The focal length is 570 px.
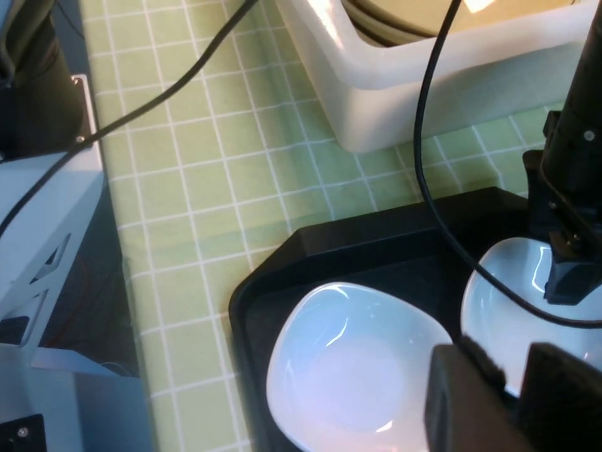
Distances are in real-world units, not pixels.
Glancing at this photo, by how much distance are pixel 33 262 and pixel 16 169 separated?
0.084 m

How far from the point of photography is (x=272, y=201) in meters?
0.468

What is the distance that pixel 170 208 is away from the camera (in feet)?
1.520

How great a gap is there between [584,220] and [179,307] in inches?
11.23

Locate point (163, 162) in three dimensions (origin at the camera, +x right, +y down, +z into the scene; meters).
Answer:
(-0.117, -0.054, 0.482)

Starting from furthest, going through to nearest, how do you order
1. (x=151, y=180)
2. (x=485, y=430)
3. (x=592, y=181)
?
1. (x=151, y=180)
2. (x=592, y=181)
3. (x=485, y=430)

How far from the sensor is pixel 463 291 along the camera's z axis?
453mm

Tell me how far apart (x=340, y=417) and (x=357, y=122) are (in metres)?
0.216

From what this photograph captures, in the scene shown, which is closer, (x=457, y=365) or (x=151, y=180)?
(x=457, y=365)

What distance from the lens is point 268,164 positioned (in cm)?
48.4

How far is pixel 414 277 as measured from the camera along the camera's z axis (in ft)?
1.506

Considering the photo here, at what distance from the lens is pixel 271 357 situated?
405 mm

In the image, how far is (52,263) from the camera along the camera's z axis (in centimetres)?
51.6

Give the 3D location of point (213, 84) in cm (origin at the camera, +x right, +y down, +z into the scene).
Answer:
(-8.0, -12.9, 52.1)

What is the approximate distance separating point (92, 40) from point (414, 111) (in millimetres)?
309

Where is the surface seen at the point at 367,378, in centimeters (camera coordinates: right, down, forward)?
(4.9, 11.2, 41.7)

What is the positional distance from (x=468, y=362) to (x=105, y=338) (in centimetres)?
114.1

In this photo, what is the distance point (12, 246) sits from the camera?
47.8cm

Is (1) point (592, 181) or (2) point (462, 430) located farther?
(1) point (592, 181)

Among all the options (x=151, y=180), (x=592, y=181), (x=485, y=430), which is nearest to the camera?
(x=485, y=430)

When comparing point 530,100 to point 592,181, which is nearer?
point 592,181

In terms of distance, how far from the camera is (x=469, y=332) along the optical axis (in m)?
0.428

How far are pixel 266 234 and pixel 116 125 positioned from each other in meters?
0.164
